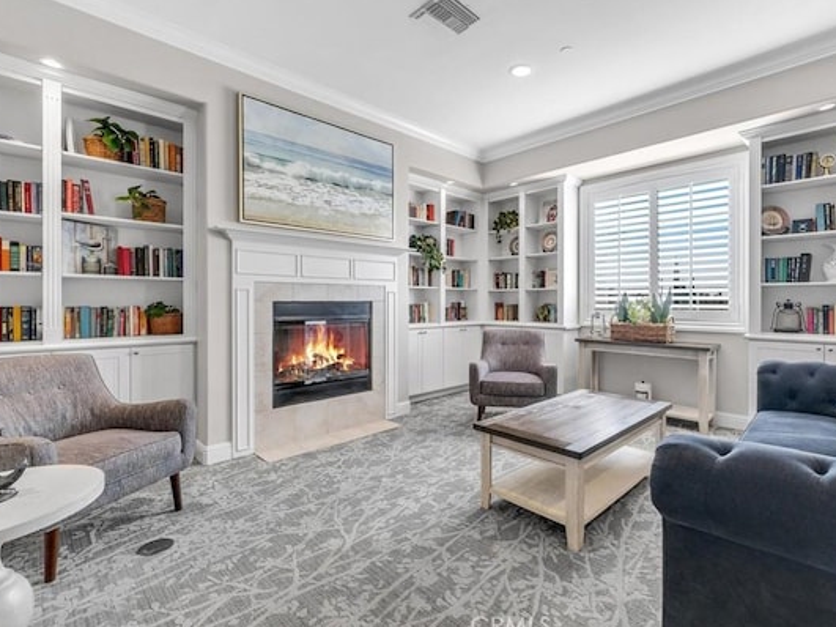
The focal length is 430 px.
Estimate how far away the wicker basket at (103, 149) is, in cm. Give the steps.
Endpoints: (82, 146), (119, 153)
Actual span ≈ 25.6 cm
Span in the image = √((119 - 82)² + (153 - 146)²) = 38 px
Depth = focal length × actual span / span in the image = 430 × 25.6 / 38 = 289.7 cm
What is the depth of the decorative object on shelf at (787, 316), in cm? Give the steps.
Endpoints: (787, 299), (787, 333)
Actual span ≈ 28.7 cm
Span in the image = 333 - 299 = 34 px
Depth = focal length × actual span / span in the image = 430 × 28.7 / 34 = 363.0 cm
